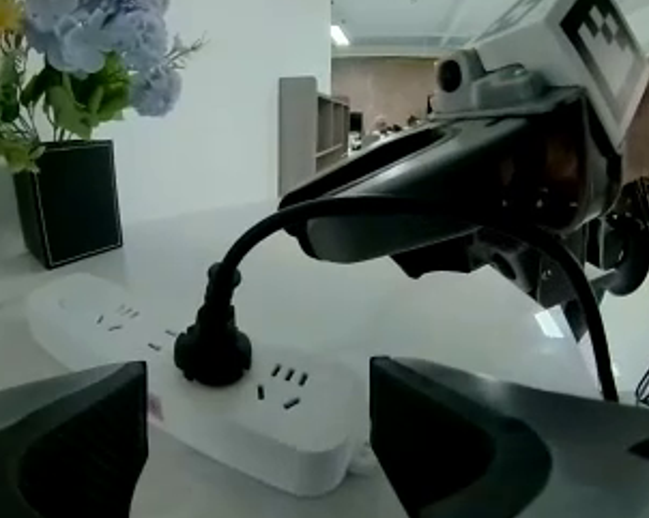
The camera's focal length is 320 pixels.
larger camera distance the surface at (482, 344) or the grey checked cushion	no grey checked cushion in view
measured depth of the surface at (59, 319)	15.1cm
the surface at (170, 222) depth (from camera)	41.2cm
